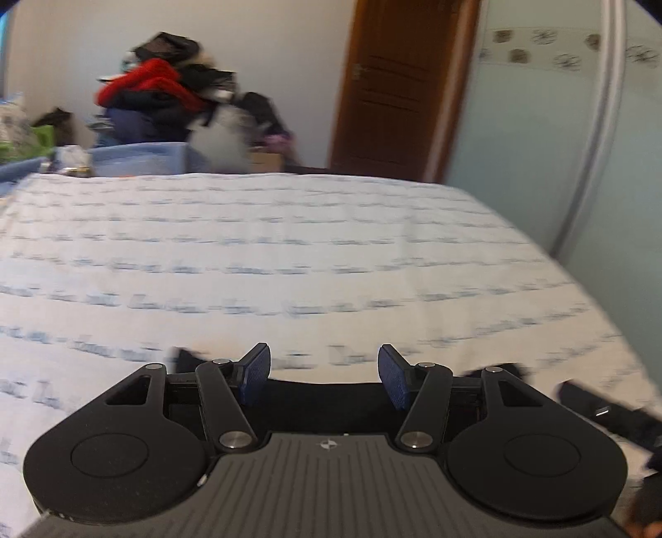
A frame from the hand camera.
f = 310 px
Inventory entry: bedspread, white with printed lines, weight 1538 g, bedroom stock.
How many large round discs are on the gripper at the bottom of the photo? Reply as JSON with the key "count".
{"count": 2}

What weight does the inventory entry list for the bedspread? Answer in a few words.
1538 g

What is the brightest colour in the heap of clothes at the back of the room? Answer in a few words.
Bright red

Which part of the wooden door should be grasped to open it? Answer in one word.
Handle

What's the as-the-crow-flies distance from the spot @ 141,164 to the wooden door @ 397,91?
2.12 m

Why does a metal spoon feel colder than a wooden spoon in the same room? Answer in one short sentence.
Metal conducts heat away from your hand faster than wood does.

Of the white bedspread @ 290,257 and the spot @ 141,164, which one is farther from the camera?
the spot @ 141,164

